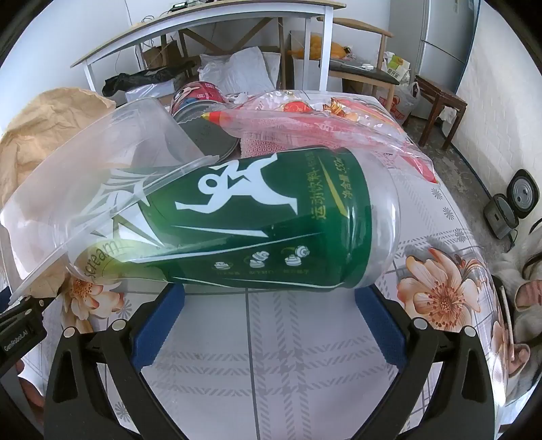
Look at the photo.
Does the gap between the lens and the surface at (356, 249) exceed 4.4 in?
Nope
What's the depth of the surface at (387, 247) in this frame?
Approximately 2.7 in.
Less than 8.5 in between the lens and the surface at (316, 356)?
Yep
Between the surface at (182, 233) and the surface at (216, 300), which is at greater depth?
Farther: the surface at (216, 300)
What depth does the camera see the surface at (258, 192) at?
The camera is 2.8 in from the surface at (258, 192).
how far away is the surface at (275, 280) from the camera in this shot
The camera is 3.1 in from the surface at (275, 280).
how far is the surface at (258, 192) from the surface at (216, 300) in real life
Roughly 2.9 in in a straight line.
